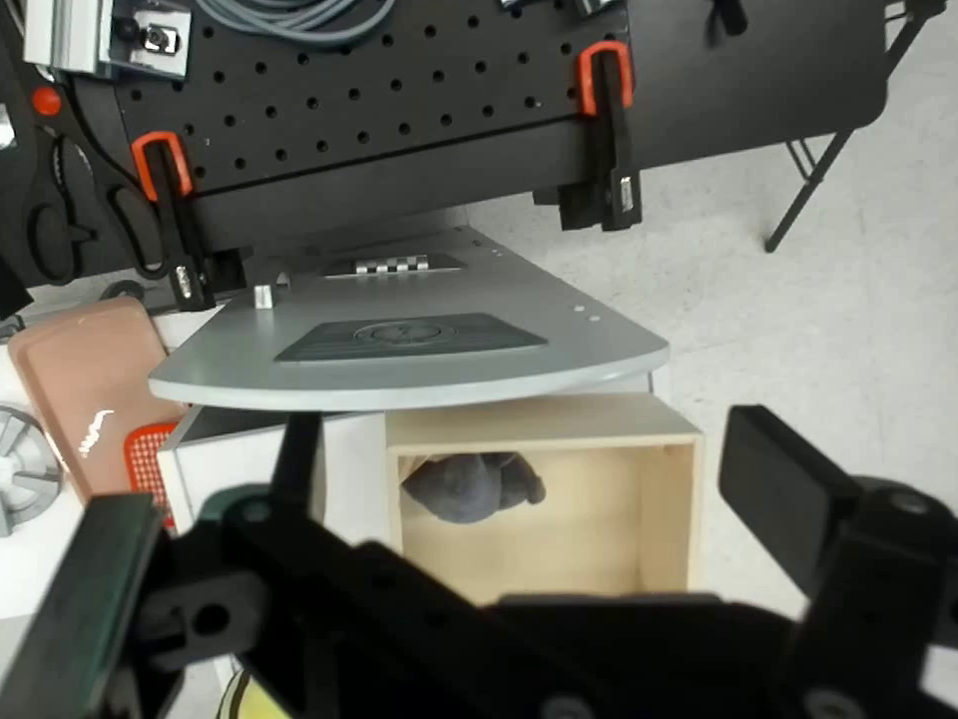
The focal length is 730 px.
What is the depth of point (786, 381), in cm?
118.9
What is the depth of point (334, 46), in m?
0.430
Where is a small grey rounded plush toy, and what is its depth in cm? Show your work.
Pixel: (469, 485)
Endpoints: (416, 501), (534, 471)
Apparent size = √((534 - 416)² + (501 - 471)²) = 122 px
Actual size ≈ 5.6 cm
Distance from the camera = focal length × actual size / apparent size = 730 × 5.6 / 122 = 33.5 cm
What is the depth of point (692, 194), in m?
1.118
